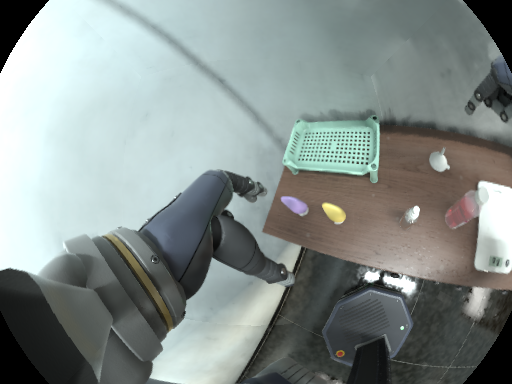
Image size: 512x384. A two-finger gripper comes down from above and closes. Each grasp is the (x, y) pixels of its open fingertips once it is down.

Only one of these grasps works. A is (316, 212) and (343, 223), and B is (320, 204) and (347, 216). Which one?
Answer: B

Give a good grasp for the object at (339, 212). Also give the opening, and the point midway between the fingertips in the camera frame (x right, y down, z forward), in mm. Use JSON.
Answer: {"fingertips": [[329, 219], [336, 203]], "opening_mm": 38, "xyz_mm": [170, 43, 347]}

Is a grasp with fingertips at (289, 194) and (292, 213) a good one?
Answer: Yes

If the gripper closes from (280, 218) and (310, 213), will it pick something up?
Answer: No

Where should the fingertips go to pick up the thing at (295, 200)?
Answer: [[291, 212], [294, 194]]

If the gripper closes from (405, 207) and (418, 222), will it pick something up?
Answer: Yes

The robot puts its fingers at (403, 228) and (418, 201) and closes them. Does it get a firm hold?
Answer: Yes

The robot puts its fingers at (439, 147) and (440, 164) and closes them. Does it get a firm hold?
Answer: Yes

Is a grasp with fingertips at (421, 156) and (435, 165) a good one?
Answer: No

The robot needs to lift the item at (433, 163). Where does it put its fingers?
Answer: [[434, 149], [448, 160]]

